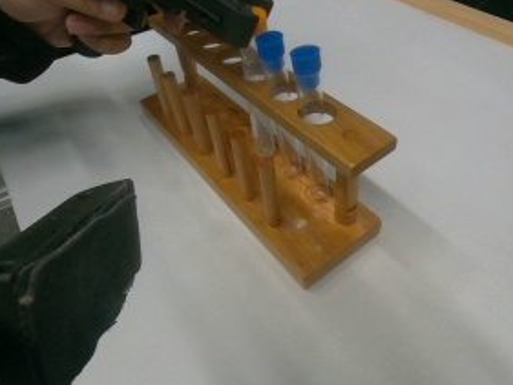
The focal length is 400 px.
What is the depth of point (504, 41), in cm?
48.7
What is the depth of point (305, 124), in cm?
22.4
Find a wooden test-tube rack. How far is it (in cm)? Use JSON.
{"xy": [313, 232], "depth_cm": 25.7}
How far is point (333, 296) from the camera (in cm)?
24.1
